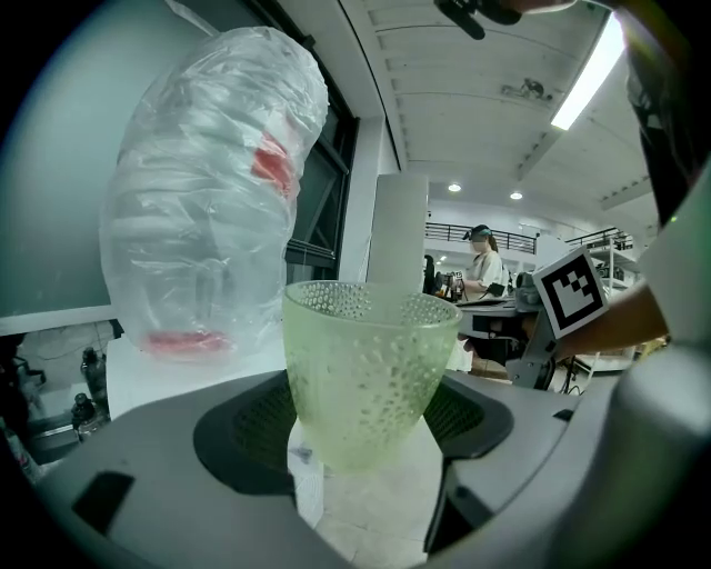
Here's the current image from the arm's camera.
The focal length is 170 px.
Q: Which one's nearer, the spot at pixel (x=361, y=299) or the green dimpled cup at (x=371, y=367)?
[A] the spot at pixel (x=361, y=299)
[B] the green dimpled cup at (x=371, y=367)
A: B
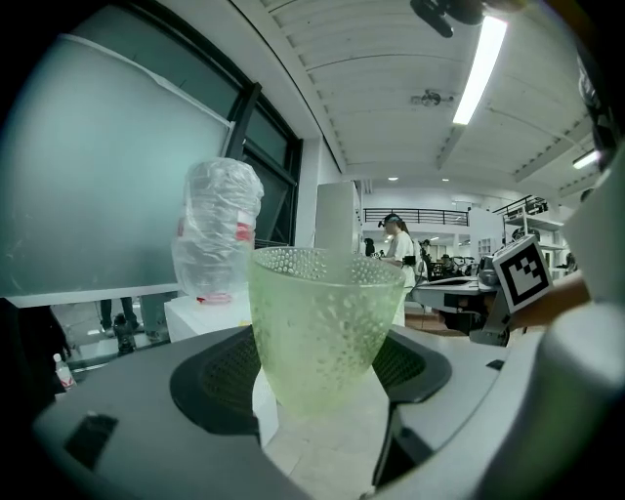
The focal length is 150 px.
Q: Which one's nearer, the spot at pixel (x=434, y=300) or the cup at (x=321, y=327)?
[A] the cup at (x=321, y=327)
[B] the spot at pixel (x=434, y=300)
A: A
